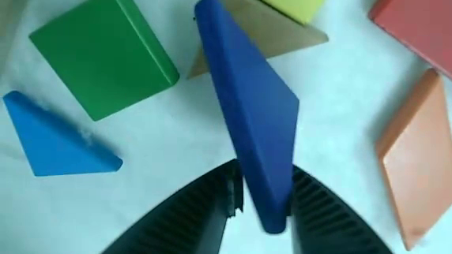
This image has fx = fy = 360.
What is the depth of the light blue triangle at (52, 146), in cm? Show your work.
Real size ≈ 2.5 cm
Endpoints: (34, 173), (69, 121)
Size in the image = √((69 − 34)² + (173 − 121)²) = 63 px
Distance = focal length × real size ÷ size in the image = 360 × 2.5 ÷ 63 = 14.3 cm
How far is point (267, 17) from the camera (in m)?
0.11
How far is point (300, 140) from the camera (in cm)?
13.7
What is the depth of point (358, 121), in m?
0.13
